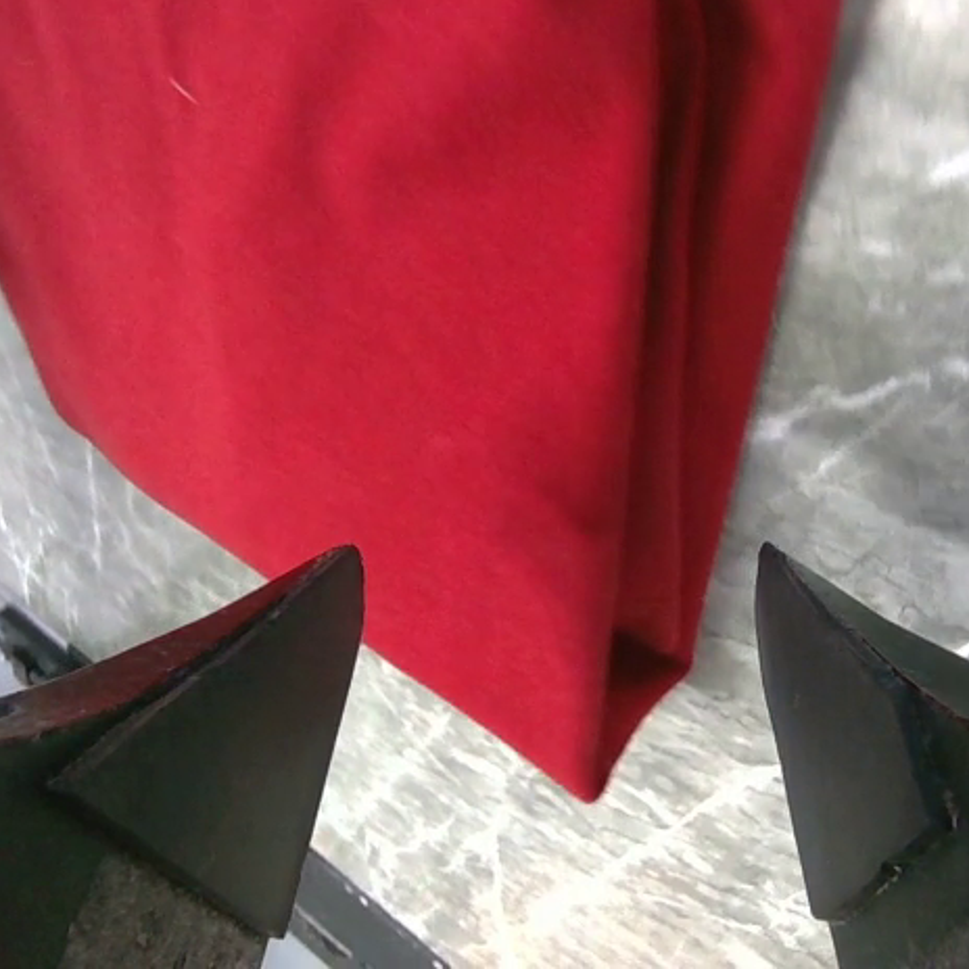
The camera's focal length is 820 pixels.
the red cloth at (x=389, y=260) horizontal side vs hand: left
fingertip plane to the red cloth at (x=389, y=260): 5.1 cm
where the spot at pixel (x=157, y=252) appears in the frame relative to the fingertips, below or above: above
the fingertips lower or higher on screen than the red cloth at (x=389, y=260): lower
